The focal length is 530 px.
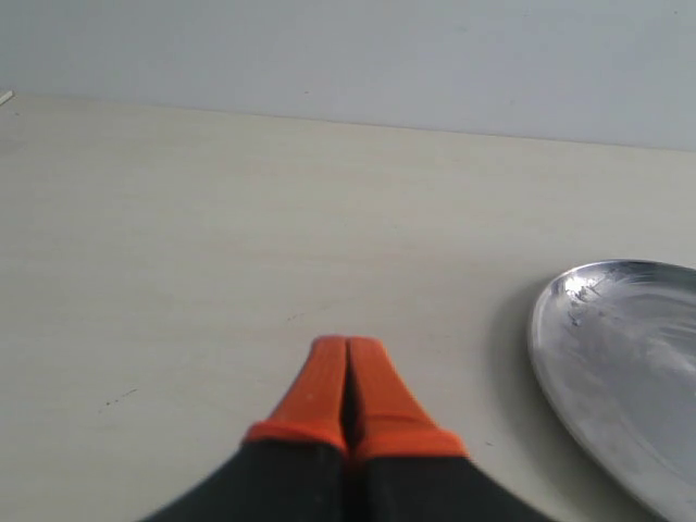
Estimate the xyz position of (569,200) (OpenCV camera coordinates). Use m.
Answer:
(0.232, -0.037, 0.558)

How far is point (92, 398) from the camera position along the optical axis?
1.015ft

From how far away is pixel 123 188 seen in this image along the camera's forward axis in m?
0.491

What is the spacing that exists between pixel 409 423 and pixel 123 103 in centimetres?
65.3

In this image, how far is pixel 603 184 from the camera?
596 mm

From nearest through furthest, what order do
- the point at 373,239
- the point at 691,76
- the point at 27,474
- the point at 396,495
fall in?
1. the point at 396,495
2. the point at 27,474
3. the point at 373,239
4. the point at 691,76

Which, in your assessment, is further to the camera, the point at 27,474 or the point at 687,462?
the point at 687,462

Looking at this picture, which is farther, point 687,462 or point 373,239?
point 373,239

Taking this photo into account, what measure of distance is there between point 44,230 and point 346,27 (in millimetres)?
370

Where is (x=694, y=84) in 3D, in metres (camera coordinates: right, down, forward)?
(0.413, -0.181, 0.640)

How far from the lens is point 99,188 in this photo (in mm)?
488

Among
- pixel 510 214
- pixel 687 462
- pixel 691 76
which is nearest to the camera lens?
pixel 687 462

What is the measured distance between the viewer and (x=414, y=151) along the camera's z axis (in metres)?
0.619

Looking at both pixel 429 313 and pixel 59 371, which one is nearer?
pixel 59 371

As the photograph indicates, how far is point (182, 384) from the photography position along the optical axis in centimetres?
32.3

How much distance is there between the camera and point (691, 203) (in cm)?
57.7

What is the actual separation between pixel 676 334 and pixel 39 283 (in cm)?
45.9

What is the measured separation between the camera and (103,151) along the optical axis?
1.788ft

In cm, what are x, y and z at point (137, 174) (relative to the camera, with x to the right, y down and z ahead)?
(-19.9, -6.0, 51.5)

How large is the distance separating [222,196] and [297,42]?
0.219 metres

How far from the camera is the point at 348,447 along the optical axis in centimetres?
10.3

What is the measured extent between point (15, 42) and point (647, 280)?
0.677m

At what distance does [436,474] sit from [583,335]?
352 mm
